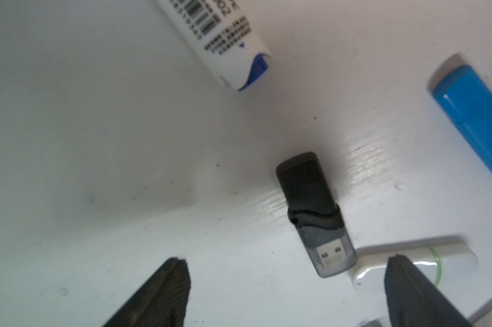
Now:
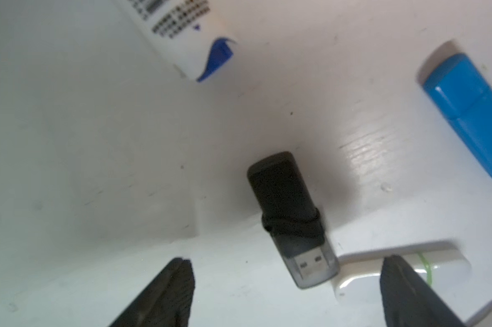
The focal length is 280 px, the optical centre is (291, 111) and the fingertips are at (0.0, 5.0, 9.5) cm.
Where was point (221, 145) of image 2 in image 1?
[254, 145]
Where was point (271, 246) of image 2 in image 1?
[296, 237]
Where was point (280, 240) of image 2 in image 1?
[304, 232]
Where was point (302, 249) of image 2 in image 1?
[323, 240]
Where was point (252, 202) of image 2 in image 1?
[279, 197]
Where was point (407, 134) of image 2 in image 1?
[418, 137]
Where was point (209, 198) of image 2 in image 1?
[241, 193]
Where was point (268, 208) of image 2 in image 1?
[294, 203]
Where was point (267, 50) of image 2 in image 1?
[295, 62]
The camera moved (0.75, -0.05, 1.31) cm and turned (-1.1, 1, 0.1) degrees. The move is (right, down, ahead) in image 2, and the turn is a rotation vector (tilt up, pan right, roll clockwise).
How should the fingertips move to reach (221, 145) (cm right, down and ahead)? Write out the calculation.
Same point in image 1: (254, 145)
Lens distortion: small
Corrected for the turn = (254, 145) rotated by (1.1, -1, -0.1) degrees = (249, 140)
Disparity in x = 249 − 221 = 28 px
Pixels from centre = 249 − 291 = -42 px
Depth = (focal length × move right − pixels from centre × move ahead) / disparity = (280 × 0.75 − (-42) × 1.31) / 28 = (210 − (-55.02)) / 28 = 265.02 / 28 = 9.5 cm
Right of the camera ≈ -2.3 cm
Down from the camera ≈ 1.0 cm
Offset = (right, down, depth) − fingertips = (-2.3, 1.0, 9.5) − (0.0, 5.0, 9.5) = (-2.3, -4.0, 0.0) cm
Is that point where the fingertips would close? no
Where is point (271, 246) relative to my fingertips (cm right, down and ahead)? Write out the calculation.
Same point in image 1: (296, 237)
Lens distortion: small
Corrected for the turn = (296, 237) rotated by (1.1, -1, -0.1) degrees = (291, 231)
Disparity in x = 291 − 271 = 20 px
Pixels from centre = 291 − 291 = 0 px
Depth = (focal length × move right − pixels from centre × move ahead) / disparity = (280 × 0.75 − 0 × 1.31) / 20 = (210 − 0) / 20 = 210 / 20 = 10.5 cm
Right of the camera ≈ -0.7 cm
Down from the camera ≈ 4.7 cm
Offset = (right, down, depth) − fingertips = (-0.7, 4.7, 10.5) − (0.0, 5.0, 9.5) = (-0.7, -0.3, 1.0) cm
Is that point where the fingertips would close? maybe
